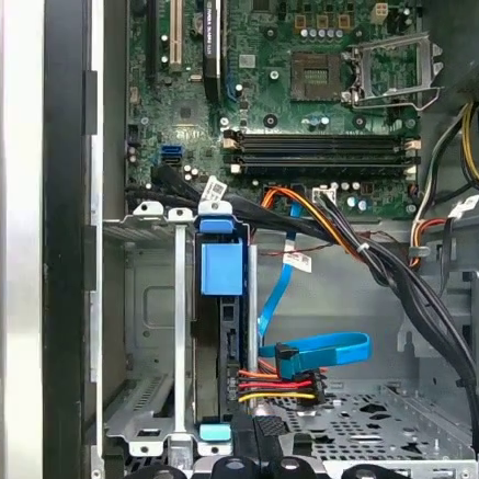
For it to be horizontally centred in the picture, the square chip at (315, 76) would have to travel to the left.
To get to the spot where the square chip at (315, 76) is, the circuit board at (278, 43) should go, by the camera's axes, 30 millimetres to the right, 29 millimetres down and 1 millimetre back.
